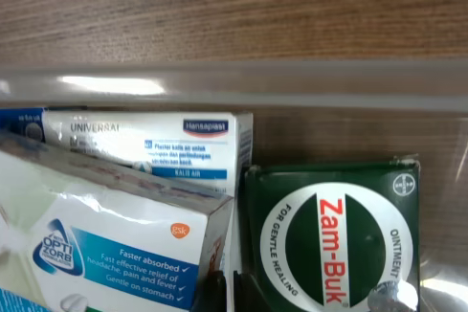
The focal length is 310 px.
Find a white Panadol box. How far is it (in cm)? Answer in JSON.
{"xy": [92, 234], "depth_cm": 9.6}
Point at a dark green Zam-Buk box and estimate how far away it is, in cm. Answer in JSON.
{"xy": [334, 211], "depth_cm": 11.2}
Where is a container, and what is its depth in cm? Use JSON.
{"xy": [454, 111], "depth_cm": 12.6}
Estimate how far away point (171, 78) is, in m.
0.149
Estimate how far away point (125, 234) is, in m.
0.093
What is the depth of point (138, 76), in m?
0.153
